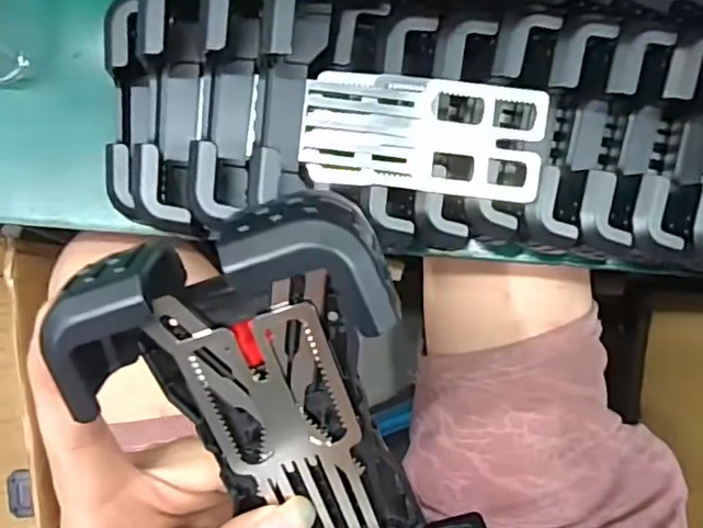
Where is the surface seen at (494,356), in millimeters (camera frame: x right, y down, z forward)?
(91, 60, 401)

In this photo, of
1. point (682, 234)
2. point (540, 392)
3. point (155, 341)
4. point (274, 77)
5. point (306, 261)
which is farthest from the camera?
point (540, 392)

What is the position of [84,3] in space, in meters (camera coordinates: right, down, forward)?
(-0.129, -0.123, 0.315)

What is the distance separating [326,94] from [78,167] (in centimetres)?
13.4

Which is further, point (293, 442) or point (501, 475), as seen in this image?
point (501, 475)

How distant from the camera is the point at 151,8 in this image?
23.6 cm

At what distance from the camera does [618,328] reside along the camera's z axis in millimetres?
883

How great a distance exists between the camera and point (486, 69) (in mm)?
273

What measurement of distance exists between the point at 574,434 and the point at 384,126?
26.1cm

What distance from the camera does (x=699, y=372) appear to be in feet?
2.050

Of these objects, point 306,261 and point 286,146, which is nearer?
point 306,261

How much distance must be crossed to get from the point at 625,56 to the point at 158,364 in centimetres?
22.3

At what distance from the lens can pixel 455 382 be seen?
42.2 cm

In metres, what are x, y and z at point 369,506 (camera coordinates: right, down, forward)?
(0.006, 0.079, 0.196)

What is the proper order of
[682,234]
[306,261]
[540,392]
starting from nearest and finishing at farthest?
[306,261], [682,234], [540,392]

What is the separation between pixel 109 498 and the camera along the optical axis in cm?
18.2

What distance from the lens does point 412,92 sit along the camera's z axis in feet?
0.866

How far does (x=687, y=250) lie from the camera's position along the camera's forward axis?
11.05 inches

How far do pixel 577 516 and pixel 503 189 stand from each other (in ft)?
0.892

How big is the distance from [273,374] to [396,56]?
0.506 ft

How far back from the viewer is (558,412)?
0.402 m

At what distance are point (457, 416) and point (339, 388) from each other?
0.267 metres

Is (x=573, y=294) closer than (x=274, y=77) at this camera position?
No
